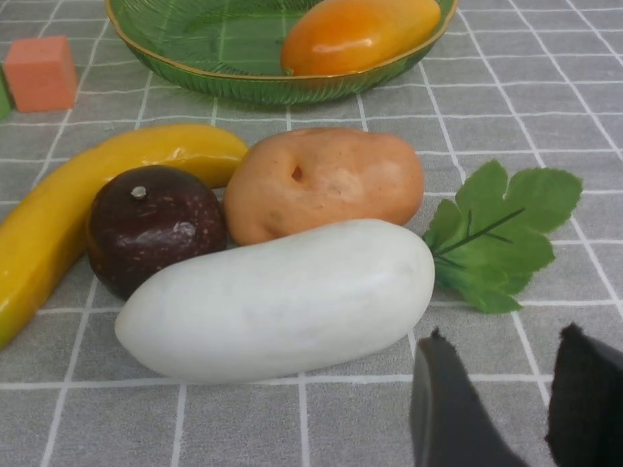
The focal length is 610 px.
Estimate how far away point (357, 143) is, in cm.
27.2
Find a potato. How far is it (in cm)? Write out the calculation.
Location: (320, 176)
Endpoints: (224, 193), (421, 168)
Span in the image = sqrt((421 - 224)**2 + (193 - 168)**2) = 199 px
Real span ~ 9.0 cm
Depth = focal length * real span / span in the image = 610 * 9.0 / 199 = 27.6 cm
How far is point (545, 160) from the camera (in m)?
0.357
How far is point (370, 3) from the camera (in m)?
0.392
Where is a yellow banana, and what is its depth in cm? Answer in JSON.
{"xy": [18, 267], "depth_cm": 26.4}
